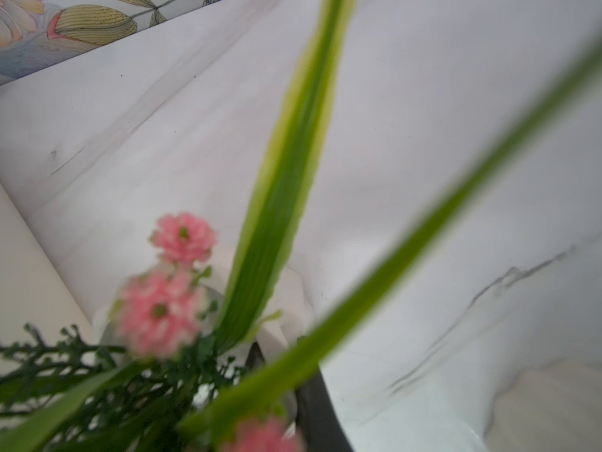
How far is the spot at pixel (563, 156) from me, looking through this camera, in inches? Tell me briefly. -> That's 6.1 in.
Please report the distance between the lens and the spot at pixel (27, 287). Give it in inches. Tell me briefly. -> That's 5.9 in.
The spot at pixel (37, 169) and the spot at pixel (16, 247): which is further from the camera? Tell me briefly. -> The spot at pixel (37, 169) is more distant.
